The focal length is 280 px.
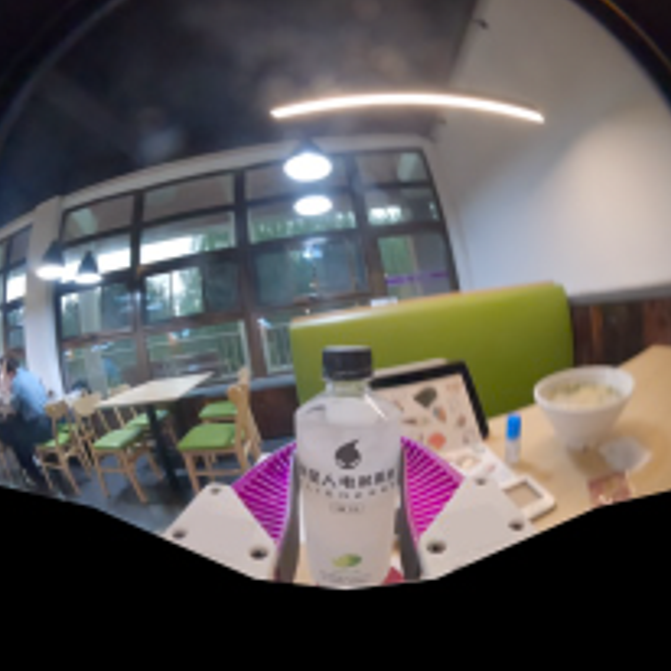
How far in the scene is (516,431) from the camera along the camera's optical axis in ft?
1.201

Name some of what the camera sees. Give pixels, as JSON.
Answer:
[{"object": "green bench seat", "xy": [470, 333]}, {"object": "clear plastic water bottle", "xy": [346, 457]}, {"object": "wooden table", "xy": [649, 425]}, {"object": "white bowl", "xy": [584, 395]}]

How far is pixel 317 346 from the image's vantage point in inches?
42.91

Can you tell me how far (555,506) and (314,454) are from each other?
0.332 metres

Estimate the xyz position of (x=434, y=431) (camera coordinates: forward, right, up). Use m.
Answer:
(0.504, 0.190, -0.186)

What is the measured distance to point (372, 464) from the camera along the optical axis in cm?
12.6

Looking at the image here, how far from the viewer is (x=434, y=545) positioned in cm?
6.3

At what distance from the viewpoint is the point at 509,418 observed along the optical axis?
378 millimetres

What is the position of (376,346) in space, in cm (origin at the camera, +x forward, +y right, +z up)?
(106.9, 15.3, -4.3)

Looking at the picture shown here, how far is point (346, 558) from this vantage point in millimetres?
131

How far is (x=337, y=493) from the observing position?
12.7 centimetres

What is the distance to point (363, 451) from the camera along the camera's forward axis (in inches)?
4.92

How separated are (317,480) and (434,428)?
0.442m
